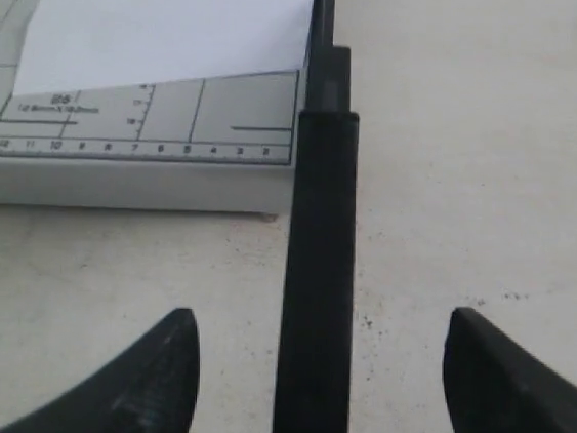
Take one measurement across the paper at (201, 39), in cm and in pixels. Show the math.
Physical size ~ 12.8 cm
Edge pixels: (26, 39), (306, 39)
Size in the image = 306 - 26 = 280 px
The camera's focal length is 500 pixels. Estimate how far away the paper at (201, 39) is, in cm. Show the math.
Depth = focal length * physical size / size in the image = 500 * 12.8 / 280 = 22.9 cm
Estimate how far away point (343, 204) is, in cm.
14.4
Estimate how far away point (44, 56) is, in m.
0.225
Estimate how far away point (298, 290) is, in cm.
13.0
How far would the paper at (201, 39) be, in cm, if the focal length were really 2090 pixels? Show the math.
Depth = focal length * physical size / size in the image = 2090 * 12.8 / 280 = 95.5 cm
